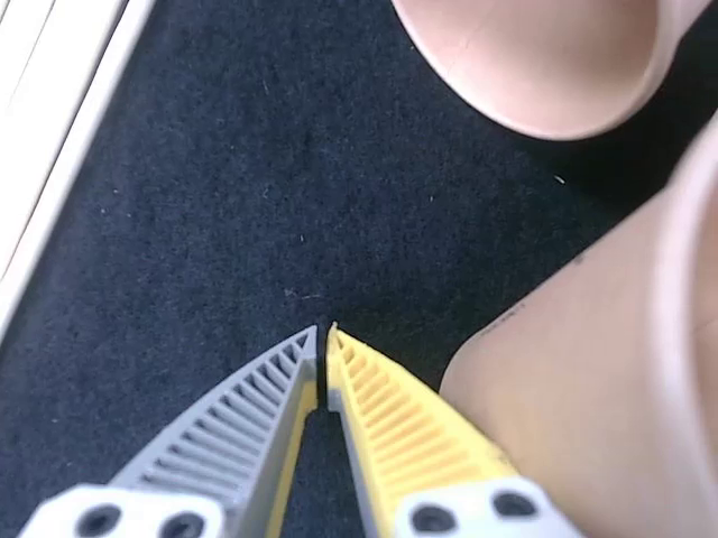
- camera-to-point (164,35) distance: 146 mm
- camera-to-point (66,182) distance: 141 mm
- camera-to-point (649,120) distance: 140 mm
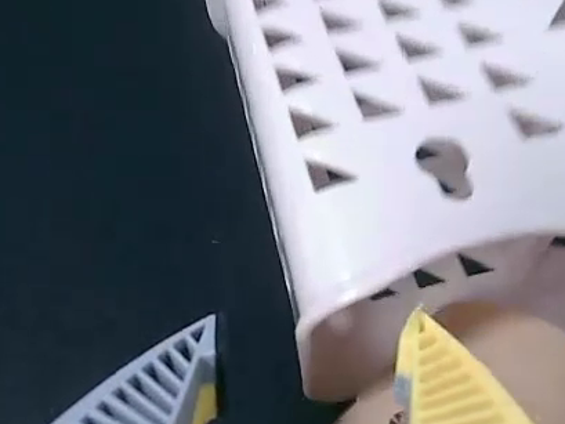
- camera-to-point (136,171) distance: 237 mm
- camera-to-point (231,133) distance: 244 mm
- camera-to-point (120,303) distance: 208 mm
